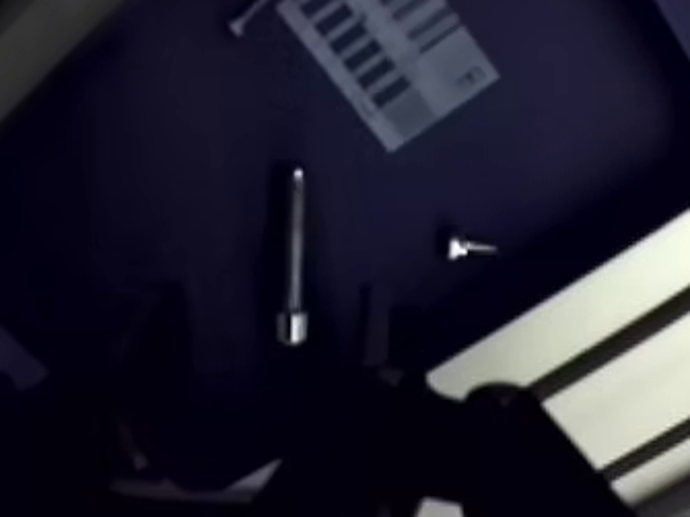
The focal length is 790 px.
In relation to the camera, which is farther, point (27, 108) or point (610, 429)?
point (610, 429)

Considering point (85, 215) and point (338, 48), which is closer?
point (338, 48)

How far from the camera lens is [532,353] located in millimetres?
246

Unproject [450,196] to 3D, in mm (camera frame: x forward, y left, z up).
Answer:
(215, -29, 17)

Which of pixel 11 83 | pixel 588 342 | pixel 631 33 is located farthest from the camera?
pixel 588 342

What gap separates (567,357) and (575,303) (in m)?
0.020

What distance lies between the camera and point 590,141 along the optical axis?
0.670 feet

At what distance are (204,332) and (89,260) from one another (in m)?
0.042

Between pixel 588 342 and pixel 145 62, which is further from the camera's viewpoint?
pixel 588 342

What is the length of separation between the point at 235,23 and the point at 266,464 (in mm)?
133

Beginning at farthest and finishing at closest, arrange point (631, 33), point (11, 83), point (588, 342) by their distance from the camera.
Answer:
point (588, 342)
point (11, 83)
point (631, 33)

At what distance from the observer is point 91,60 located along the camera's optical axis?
0.205 m

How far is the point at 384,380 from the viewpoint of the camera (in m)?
0.135

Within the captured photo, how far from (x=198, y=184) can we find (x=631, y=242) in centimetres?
11.8

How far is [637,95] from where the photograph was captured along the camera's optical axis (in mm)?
197

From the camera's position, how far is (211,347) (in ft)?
0.799

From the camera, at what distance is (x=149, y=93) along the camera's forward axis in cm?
20.8

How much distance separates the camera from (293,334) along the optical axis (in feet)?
0.725

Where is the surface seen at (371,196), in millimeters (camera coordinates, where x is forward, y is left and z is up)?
(217, -7, 17)

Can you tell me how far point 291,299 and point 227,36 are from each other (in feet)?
0.245

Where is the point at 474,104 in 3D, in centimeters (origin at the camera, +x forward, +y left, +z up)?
(20.2, -3.4, 4.0)

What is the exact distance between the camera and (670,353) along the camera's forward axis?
0.244m

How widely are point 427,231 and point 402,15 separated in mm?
61
